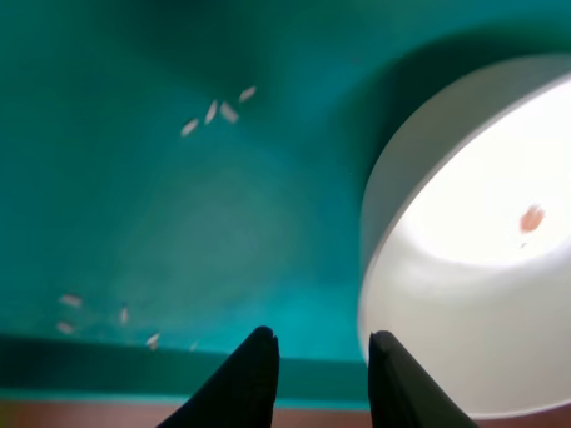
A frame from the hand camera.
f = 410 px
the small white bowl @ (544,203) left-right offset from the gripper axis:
80 millimeters right
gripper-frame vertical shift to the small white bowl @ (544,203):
8 millimeters up
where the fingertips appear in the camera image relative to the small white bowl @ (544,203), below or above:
below
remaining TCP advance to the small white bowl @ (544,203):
60 millimeters
